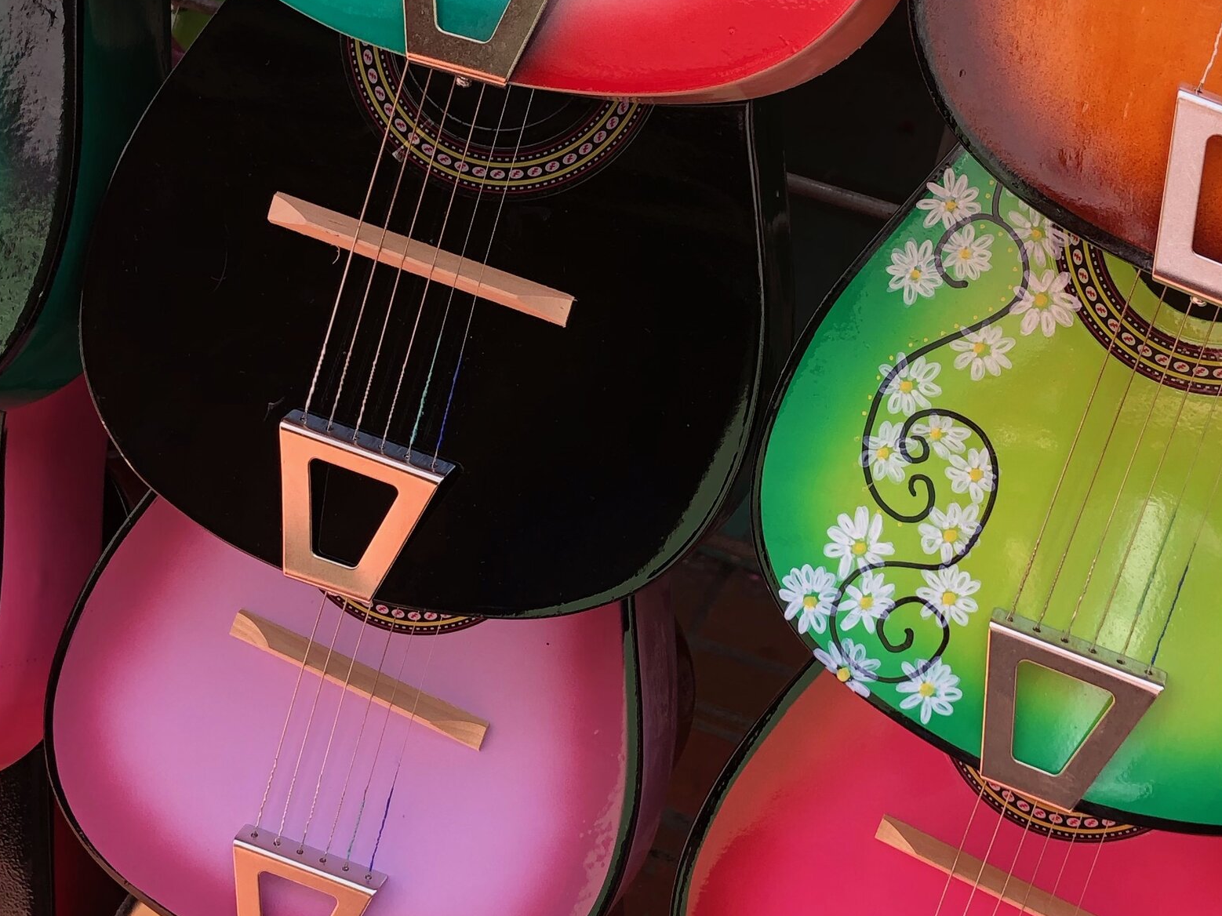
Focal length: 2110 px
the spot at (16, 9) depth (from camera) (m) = 0.75
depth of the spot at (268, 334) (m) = 0.73
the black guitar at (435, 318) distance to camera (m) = 0.71
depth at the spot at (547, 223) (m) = 0.71
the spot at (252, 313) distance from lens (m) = 0.73
